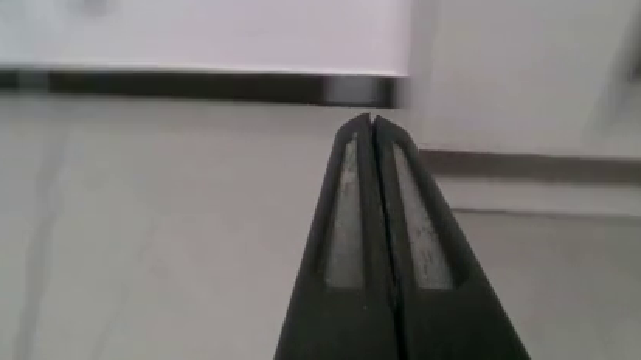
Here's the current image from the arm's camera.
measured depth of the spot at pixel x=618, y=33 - 19.4in
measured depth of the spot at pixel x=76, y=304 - 25.4in
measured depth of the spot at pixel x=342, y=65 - 31.6in
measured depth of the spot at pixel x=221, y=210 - 28.7in
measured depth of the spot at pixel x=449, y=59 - 20.8in
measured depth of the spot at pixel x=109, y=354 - 23.8in
